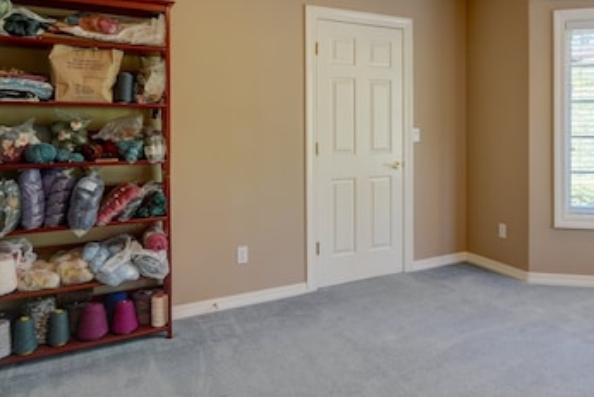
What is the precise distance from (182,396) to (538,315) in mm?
2163

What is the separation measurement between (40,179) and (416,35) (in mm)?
2913

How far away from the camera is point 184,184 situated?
340 cm

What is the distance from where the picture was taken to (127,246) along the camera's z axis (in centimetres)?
309

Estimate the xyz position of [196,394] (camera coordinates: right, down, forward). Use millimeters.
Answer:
(-435, 890, 2537)

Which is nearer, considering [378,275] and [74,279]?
[74,279]

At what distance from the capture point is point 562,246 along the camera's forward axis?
3615mm

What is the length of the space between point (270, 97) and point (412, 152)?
1368 millimetres

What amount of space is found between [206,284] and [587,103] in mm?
3088

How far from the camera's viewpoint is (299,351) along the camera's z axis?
2.89 m

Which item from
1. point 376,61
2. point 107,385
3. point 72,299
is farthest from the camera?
point 376,61

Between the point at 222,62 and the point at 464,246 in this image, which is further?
the point at 464,246

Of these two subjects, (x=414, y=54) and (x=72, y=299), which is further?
(x=414, y=54)

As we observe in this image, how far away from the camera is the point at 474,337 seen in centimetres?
288

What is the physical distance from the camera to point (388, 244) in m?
4.16

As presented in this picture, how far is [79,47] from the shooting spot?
2.84m

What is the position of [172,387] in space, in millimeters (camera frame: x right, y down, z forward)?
(-561, 881, 2623)

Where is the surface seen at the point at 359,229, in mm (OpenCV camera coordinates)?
(532, 244, 4032)

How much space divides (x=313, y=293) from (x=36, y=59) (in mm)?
2353

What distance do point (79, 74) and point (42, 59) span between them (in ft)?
1.06

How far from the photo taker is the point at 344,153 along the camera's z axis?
3902 mm

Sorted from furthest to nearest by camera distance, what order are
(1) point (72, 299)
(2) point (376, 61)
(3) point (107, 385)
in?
(2) point (376, 61)
(1) point (72, 299)
(3) point (107, 385)

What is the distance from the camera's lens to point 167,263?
3.07 m
